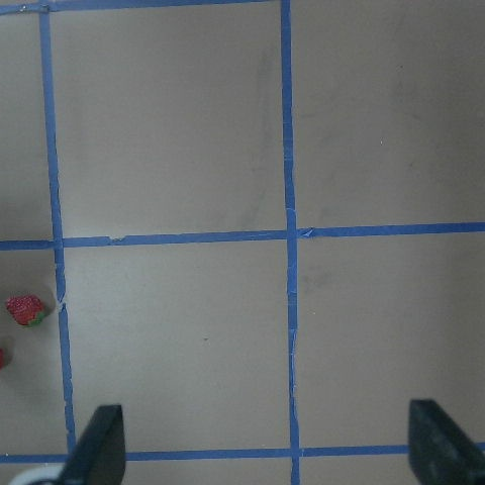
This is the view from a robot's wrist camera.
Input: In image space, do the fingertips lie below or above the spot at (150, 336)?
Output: Below.
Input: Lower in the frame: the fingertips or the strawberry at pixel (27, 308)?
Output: The fingertips.
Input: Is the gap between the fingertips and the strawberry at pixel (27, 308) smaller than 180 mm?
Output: No.
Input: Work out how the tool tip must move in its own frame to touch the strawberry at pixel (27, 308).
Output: Left: 216 mm, down: 39 mm and forward: 305 mm.
